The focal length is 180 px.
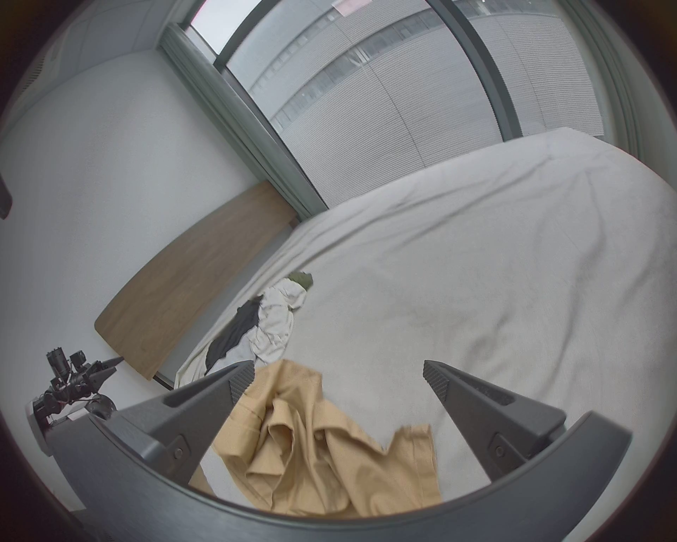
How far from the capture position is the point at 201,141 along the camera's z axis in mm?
977

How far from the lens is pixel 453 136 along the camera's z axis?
0.81 meters

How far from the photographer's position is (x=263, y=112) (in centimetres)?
108.3

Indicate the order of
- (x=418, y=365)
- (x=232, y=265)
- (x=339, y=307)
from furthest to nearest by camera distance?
(x=232, y=265) > (x=339, y=307) > (x=418, y=365)

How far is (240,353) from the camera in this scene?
0.48 metres

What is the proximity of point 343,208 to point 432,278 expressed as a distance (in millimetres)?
890

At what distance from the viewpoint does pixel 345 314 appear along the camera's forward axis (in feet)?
1.29

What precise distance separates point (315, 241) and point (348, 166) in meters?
0.69

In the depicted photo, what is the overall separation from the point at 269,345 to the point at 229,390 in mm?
422

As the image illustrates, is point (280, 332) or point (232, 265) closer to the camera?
point (280, 332)

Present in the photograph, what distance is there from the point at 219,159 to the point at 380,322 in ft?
5.16

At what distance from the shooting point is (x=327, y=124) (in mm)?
1027

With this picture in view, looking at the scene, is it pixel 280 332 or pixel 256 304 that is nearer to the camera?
pixel 280 332

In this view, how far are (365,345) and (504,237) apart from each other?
33.9 cm

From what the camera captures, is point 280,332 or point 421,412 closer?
point 421,412

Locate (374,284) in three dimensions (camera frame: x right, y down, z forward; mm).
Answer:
(82, 29, 409)

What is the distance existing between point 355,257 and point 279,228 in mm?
969

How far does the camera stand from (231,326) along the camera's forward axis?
60.1 cm

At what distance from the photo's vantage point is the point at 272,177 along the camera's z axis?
127.3 centimetres

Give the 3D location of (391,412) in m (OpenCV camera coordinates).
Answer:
(0.069, 0.181, 0.195)

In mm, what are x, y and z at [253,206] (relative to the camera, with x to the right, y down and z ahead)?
(-613, -473, 1204)

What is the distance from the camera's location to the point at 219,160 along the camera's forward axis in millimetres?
1100

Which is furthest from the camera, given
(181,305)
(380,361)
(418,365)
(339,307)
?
(181,305)
